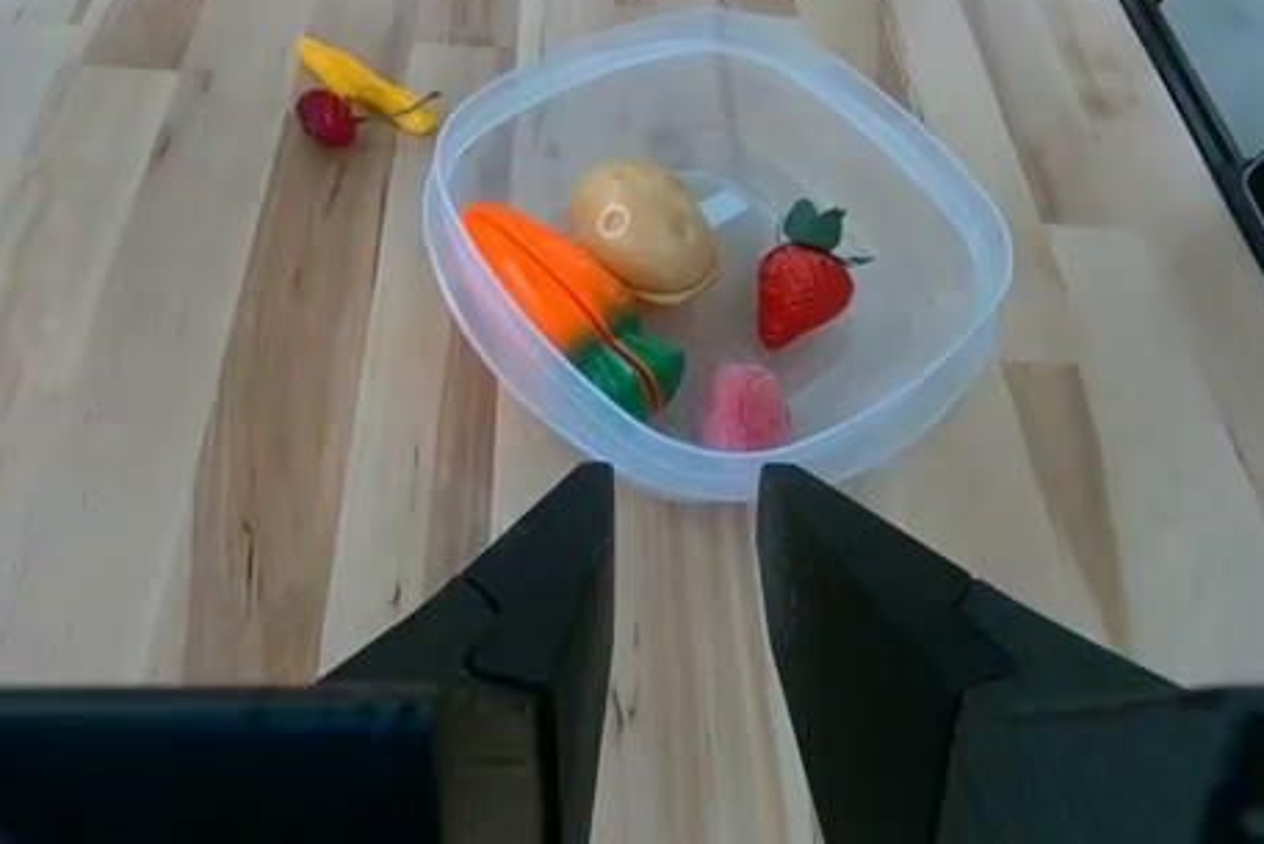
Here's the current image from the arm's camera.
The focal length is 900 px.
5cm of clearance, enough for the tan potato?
yes
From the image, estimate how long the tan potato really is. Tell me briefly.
Somewhere around 5.5cm.
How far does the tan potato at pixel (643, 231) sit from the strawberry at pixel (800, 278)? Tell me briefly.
That's roughly 5.4cm.
